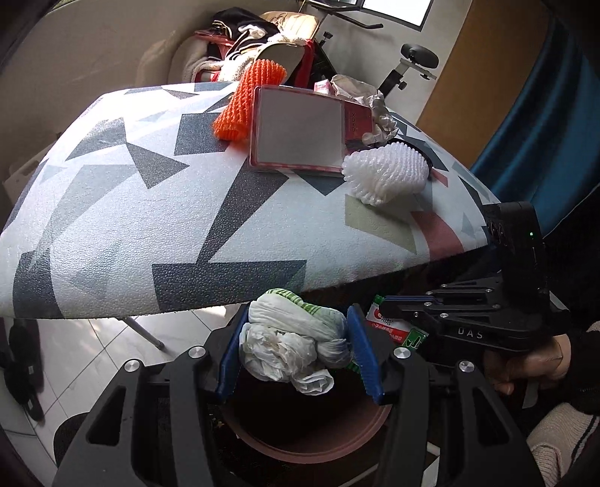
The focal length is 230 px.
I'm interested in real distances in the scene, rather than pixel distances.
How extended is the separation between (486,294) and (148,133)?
1.467ft

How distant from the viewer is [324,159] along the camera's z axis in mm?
251

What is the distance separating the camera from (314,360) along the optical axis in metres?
0.098

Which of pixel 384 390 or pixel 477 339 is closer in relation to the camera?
pixel 384 390

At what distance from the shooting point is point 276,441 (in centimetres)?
22.9

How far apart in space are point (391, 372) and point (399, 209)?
228 mm

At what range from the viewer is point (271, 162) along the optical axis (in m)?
0.233

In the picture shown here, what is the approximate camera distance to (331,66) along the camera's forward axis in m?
0.999

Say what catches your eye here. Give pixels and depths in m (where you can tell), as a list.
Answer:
- patterned table (150, 225): 0.166 m
- white foam net (386, 174)
- red-rimmed flat box (300, 130): 0.236 m
- orange foam net (249, 99)
- round brown bin (300, 447): 0.230 m

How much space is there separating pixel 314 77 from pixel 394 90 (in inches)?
19.45

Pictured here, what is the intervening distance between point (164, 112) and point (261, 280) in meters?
0.360

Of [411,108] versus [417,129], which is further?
[411,108]

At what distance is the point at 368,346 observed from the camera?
0.083 meters

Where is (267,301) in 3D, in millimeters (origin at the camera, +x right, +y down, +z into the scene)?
(-15, 25, 106)

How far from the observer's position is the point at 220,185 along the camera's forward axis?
212 mm

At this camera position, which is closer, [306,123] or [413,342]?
[413,342]

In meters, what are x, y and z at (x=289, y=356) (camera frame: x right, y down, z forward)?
(-0.004, 0.044, 0.088)

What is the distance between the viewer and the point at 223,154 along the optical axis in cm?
24.6
